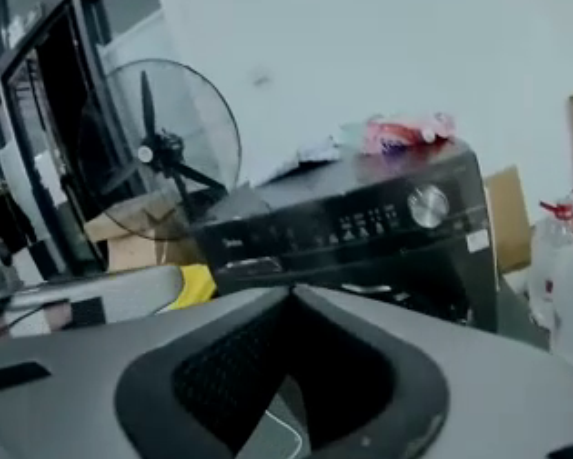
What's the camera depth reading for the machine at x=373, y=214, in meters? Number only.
0.450

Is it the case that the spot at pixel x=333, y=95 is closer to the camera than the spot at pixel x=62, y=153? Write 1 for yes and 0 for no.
1

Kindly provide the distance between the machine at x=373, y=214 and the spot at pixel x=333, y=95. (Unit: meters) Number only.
0.791

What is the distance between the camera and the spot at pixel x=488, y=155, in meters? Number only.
0.992

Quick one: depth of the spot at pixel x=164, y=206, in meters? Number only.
1.517

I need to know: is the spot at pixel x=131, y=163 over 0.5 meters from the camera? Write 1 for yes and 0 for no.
1

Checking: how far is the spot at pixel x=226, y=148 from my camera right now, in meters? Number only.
1.043

